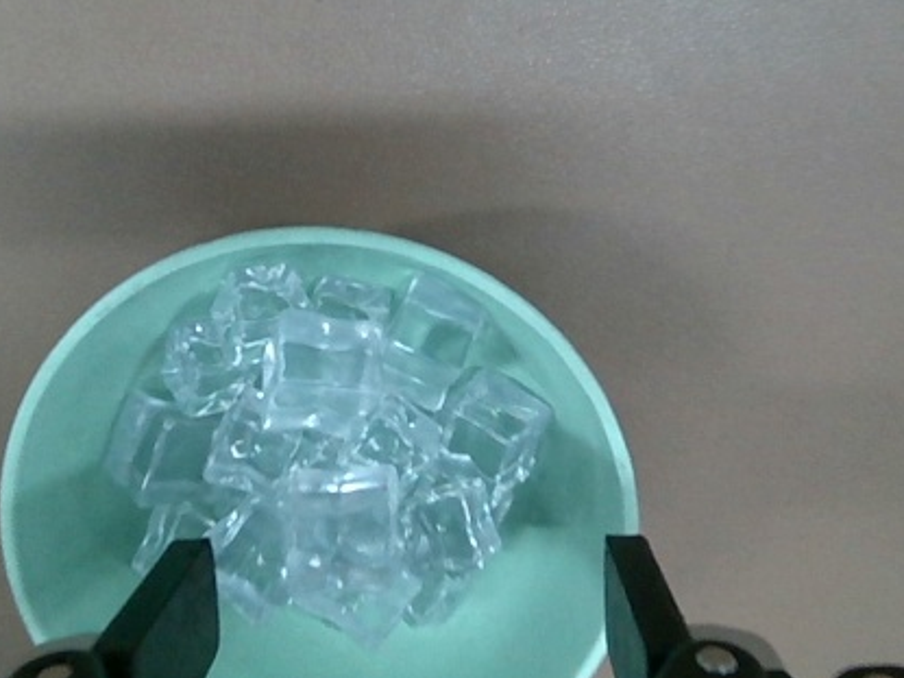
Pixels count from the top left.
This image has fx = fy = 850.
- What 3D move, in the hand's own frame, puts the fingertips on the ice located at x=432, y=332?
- right 4 mm, up 38 mm, forward 40 mm
